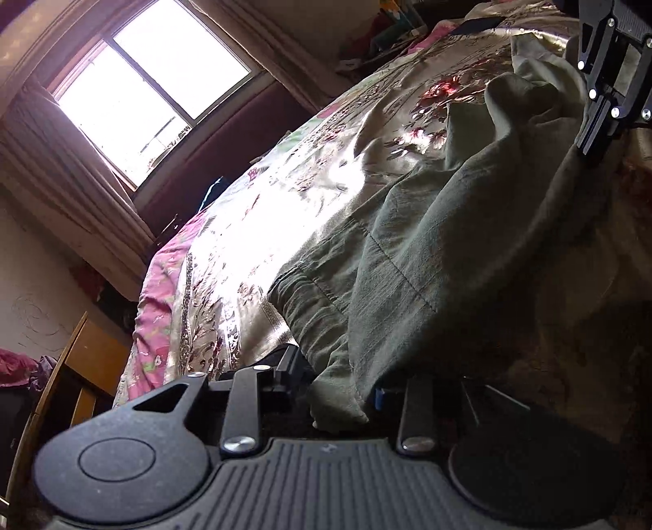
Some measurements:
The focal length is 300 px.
farther one between the spot at column 307, row 115 and the spot at column 133, row 415 - The spot at column 307, row 115
distance between the spot at column 133, row 415 and the spot at column 141, row 59 - 281.0 centimetres
depth of the spot at column 141, row 59 - 160.5 centimetres
the spot at column 139, row 90 distance to camera - 173.4 centimetres
more remote of the spot at column 347, row 188 and the spot at column 329, row 148 - The spot at column 329, row 148
measured distance the spot at column 307, row 115 to the spot at column 329, row 148 - 166.6 centimetres
